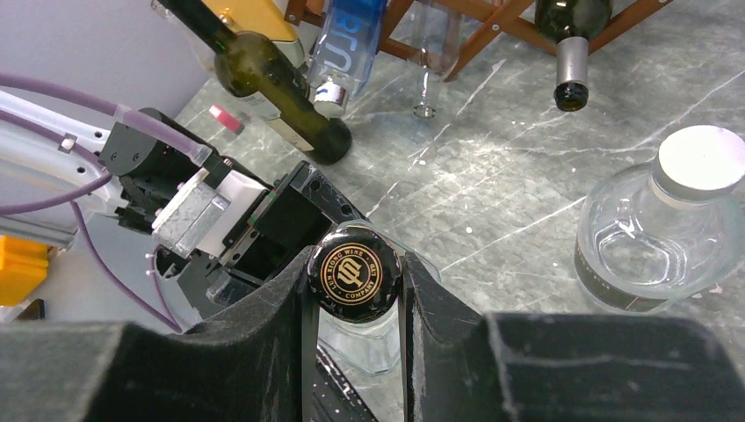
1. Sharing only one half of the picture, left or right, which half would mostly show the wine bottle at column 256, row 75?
Left.
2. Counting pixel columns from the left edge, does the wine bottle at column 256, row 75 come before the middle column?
Yes.
